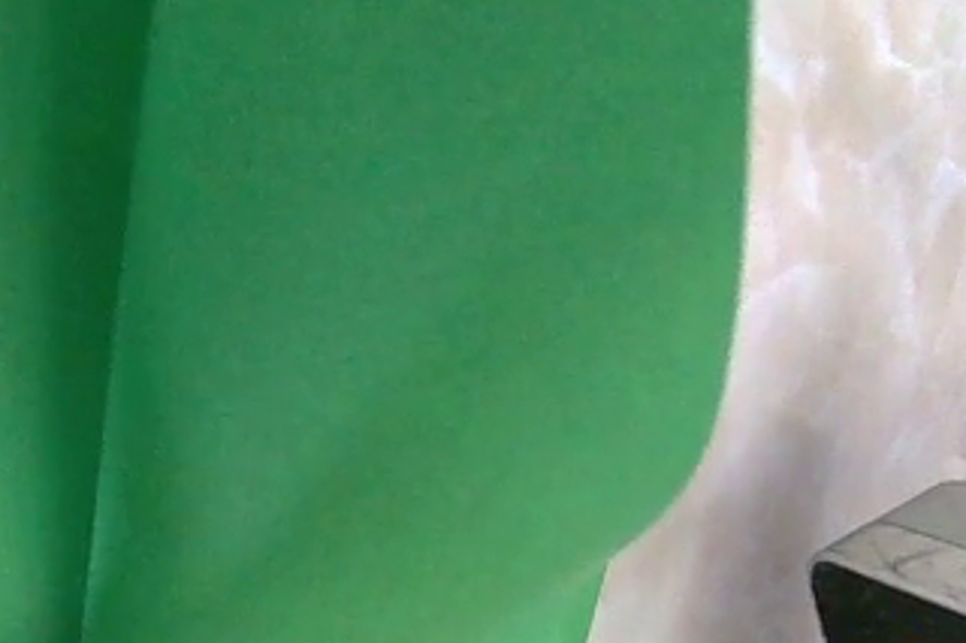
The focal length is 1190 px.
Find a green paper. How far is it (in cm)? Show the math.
Pixel: (430, 285)
Endpoints: (128, 242), (729, 308)
Size in the image = √((729 − 128)² + (308 − 242)²) = 605 px
Actual size ≈ 3.1 cm
Distance from the camera = focal length × actual size / size in the image = 1190 × 3.1 / 605 = 6.1 cm
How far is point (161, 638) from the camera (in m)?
0.068
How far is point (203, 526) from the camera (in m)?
0.066
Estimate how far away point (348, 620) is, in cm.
7.1
